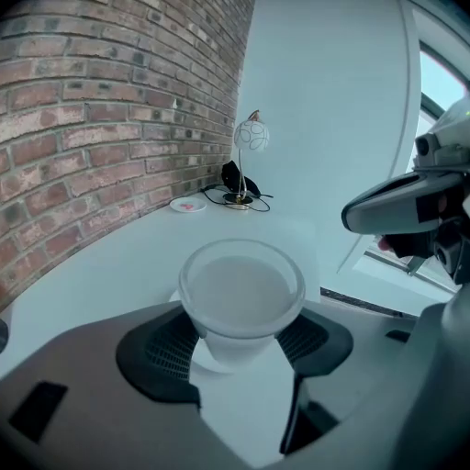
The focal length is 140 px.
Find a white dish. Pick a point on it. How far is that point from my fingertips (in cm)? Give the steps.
Where the fingertips would meet: at (246, 297), depth ≈ 11.0 cm
White dish: at (183, 205), depth ≈ 54.3 cm
Forward = object depth − fingertip depth = 54.3 − 11.0 = 43.3 cm
Right of the fingertips ≈ -22.8 cm
Down from the fingertips ≈ -17.3 cm
Distance = √(forward² + right² + down²) = √(43.3² + (-22.8)² + (-17.3)²) = 51.9 cm
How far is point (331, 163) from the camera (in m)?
0.658
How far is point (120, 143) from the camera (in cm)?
27.7
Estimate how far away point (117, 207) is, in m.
0.346
